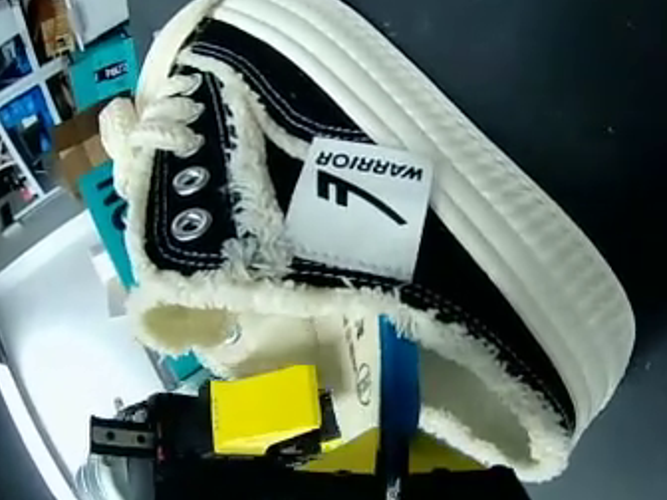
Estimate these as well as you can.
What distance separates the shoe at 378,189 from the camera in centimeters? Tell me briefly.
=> The camera sees the shoe at 378,189 at a depth of 10.4 centimeters.
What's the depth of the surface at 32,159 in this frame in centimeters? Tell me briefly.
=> In this image, the depth of the surface at 32,159 is roughly 232.5 centimeters.
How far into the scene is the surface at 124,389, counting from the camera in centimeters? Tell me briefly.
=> The distance from the camera to the surface at 124,389 is 260.2 centimeters.
